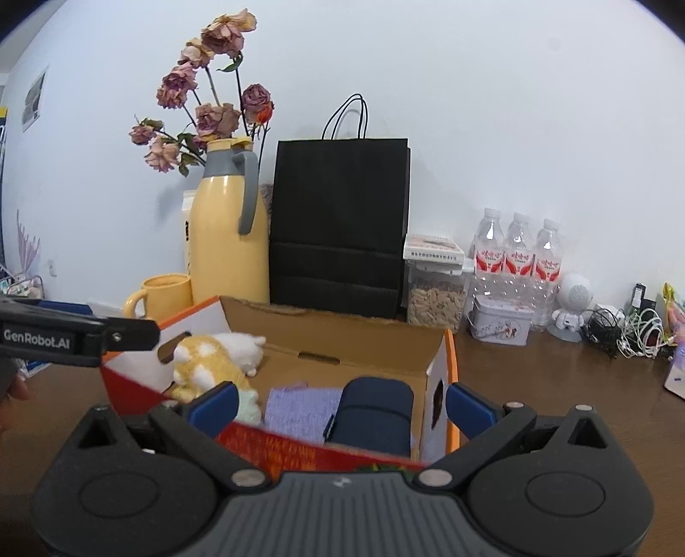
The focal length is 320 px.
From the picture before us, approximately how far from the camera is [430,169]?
573 millimetres

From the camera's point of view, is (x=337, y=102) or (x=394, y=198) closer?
(x=394, y=198)

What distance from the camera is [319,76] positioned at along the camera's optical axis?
1.841ft

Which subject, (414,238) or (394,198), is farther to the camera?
(414,238)

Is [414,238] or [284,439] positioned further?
[414,238]

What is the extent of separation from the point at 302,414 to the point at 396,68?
65.7cm

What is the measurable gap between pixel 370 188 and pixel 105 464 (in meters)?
0.53

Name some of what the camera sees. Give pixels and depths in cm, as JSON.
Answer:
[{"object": "dark blue pouch", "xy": [373, 411], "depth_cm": 27.3}, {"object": "tin", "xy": [501, 326], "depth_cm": 49.4}]

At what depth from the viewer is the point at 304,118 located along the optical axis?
60.2 centimetres

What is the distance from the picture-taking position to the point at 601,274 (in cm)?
52.2

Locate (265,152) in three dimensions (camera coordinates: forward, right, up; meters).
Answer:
(0.648, -0.176, 0.358)

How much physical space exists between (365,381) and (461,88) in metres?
0.59

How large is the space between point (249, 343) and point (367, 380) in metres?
0.14

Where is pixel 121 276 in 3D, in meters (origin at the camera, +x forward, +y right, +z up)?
(0.904, -0.767, 0.116)

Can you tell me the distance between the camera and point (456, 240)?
0.60 metres

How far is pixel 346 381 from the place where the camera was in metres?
0.38

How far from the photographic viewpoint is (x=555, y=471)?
0.05m

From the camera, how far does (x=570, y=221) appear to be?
1.691 ft
